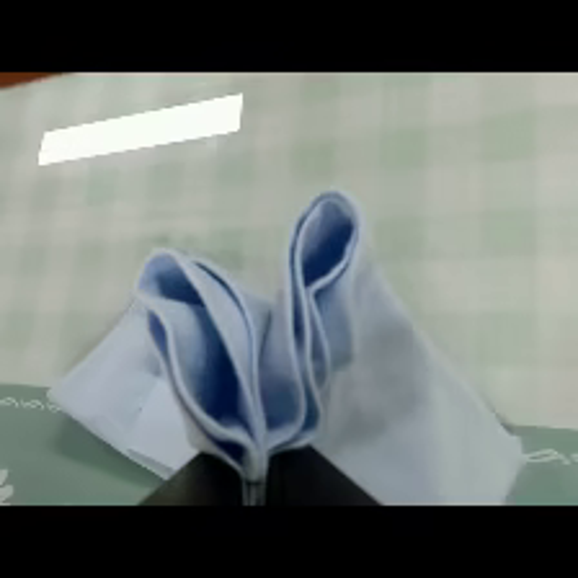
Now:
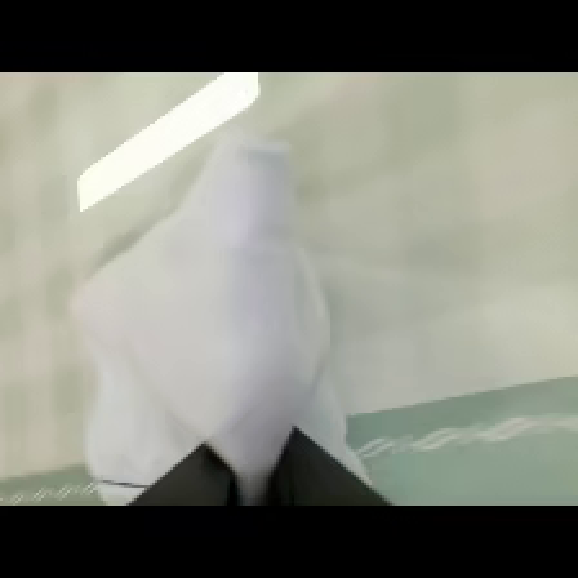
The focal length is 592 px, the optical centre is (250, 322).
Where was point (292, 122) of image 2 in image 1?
[428, 185]
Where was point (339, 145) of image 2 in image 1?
[461, 215]
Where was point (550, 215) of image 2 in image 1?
out of view
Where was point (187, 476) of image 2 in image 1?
on the gripper
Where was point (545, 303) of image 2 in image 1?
out of view
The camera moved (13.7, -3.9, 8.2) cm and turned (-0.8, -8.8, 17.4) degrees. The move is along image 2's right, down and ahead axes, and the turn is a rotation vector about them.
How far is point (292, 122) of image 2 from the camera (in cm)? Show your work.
Match in image 1: (428, 185)
Lens distortion: small
Without the rotation = (428, 185) rotated by (0.8, 8.8, -17.4) degrees = (477, 105)
Disparity in x = 477 − 292 = 185 px
Pixels from centre = 477 − 250 = 227 px
Depth = (focal length × move right − pixels from centre × move ahead) ÷ disparity = (592 × 13.7 − 227 × 8.2) ÷ 185 = (8110.4 − 1861.4) ÷ 185 = 6249 ÷ 185 = 33.8 cm
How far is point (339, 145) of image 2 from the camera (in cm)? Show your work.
Match in image 1: (461, 215)
Lens distortion: small
Without the rotation = (461, 215) rotated by (0.8, 8.8, -17.4) degrees = (522, 123)
Disparity in x = 522 − 339 = 183 px
Pixels from centre = 522 − 250 = 272 px
Depth = (focal length × move right − pixels from centre × move ahead) ÷ disparity = (592 × 13.7 − 272 × 8.2) ÷ 183 = (8110.4 − 2230.4) ÷ 183 = 5880 ÷ 183 = 32.1 cm
